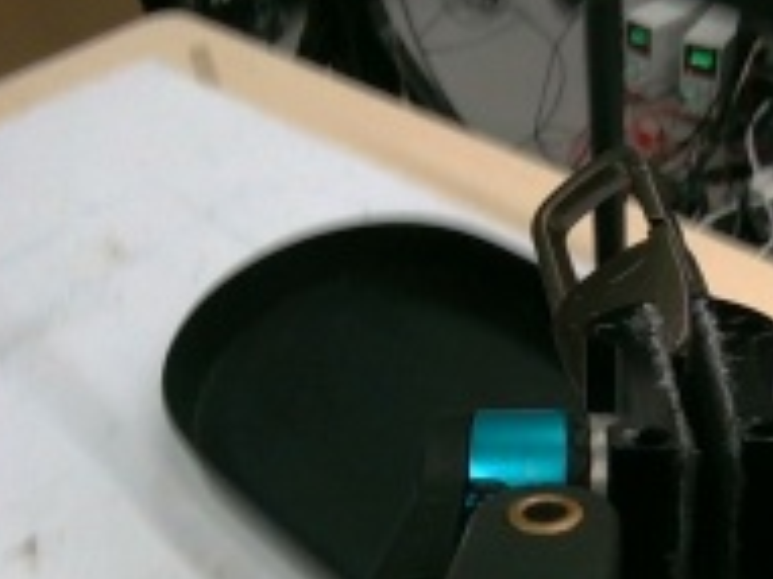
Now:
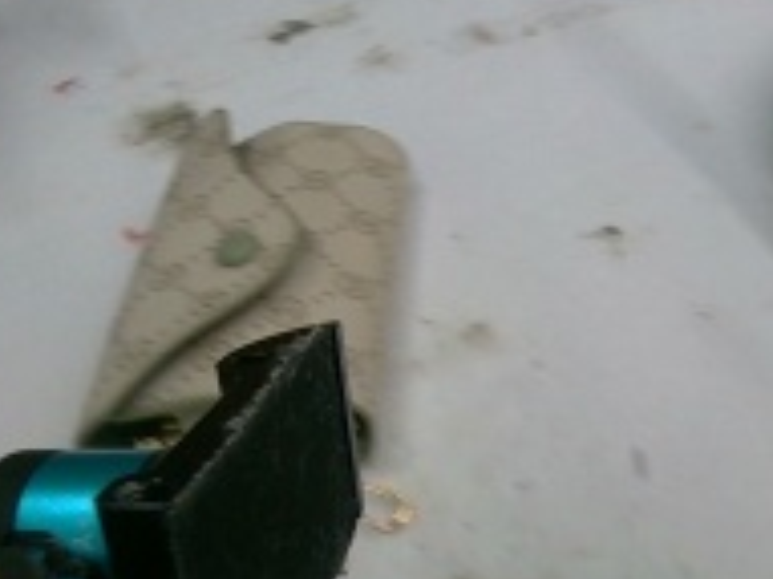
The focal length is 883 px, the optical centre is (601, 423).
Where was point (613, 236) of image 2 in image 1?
[31, 549]
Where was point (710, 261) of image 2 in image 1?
[106, 552]
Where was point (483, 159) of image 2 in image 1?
out of view
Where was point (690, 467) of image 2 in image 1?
out of view
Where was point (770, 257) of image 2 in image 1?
[153, 535]
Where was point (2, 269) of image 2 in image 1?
out of view
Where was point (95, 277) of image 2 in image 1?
out of view
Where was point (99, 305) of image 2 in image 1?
out of view
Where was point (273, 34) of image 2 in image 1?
out of view
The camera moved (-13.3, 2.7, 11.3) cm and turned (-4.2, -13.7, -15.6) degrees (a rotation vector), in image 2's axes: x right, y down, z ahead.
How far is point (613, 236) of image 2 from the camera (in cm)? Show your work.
Match in image 1: (31, 549)
Lens distortion: small
Corrected for the turn = (31, 549) rotated by (4.2, 13.7, 15.6) degrees = (290, 361)
Parallax in x = 290 − 613 = -323 px
Pixels from centre = 290 − 601 = -311 px
Depth = (focal length × move right − pixels from centre × move ahead) / parallax = (883 × (-13.3) − (-311) × 11.3) / (-323) = (-11743.9 − (-3514.3)) / (-323) = -8229.6 / (-323) = 25.5 cm
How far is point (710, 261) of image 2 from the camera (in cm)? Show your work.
Match in image 1: (106, 552)
Lens distortion: small
Corrected for the turn = (106, 552) rotated by (4.2, 13.7, 15.6) degrees = (348, 381)
Parallax in x = 348 − 710 = -362 px
Pixels from centre = 348 − 601 = -253 px
Depth = (focal length × move right − pixels from centre × move ahead) / parallax = (883 × (-13.3) − (-253) × 11.3) / (-362) = (-11743.9 − (-2858.9)) / (-362) = -8885 / (-362) = 24.5 cm
